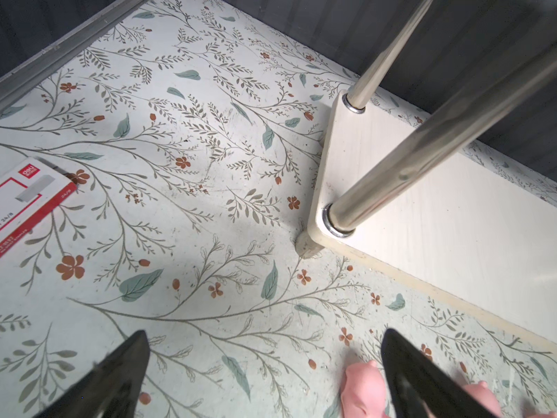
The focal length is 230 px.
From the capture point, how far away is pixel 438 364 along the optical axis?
0.818 ft

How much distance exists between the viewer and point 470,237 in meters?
0.252

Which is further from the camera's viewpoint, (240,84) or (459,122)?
(240,84)

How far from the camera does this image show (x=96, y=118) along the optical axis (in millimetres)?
228

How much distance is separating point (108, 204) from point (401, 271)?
256 mm

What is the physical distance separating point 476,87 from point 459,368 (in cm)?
27.5

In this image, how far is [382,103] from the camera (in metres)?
0.451

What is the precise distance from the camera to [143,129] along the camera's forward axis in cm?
24.2

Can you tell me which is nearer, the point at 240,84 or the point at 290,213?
the point at 290,213

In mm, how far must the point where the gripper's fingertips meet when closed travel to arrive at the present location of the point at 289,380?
126

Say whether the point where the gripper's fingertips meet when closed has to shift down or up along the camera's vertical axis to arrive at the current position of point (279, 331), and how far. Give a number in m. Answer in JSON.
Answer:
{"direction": "down", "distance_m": 0.049}

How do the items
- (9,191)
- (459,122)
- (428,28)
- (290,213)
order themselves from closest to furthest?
1. (459,122)
2. (9,191)
3. (290,213)
4. (428,28)

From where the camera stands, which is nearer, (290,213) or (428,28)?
(290,213)

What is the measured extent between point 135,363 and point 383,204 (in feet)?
0.504

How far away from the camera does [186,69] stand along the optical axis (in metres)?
0.304

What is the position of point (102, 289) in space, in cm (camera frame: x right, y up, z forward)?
(-13.4, -5.7, 17.0)

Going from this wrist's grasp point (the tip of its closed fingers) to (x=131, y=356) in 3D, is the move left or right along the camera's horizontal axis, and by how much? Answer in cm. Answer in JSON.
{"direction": "left", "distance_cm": 4.5}

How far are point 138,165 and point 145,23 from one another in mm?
225

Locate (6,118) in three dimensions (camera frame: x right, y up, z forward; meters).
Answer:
(-0.244, 0.075, 0.196)

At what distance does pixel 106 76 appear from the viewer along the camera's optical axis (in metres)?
0.254

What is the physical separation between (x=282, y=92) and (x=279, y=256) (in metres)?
0.241

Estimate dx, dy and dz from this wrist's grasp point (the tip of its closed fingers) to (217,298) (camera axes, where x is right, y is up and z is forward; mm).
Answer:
(-46, -20, 104)

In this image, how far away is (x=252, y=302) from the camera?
207 millimetres

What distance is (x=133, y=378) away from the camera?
81mm

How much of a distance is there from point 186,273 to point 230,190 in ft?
0.301

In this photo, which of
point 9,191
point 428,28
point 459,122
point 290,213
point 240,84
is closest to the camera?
point 459,122

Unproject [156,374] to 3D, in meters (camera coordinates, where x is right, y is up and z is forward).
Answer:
(-0.087, -0.110, 0.161)
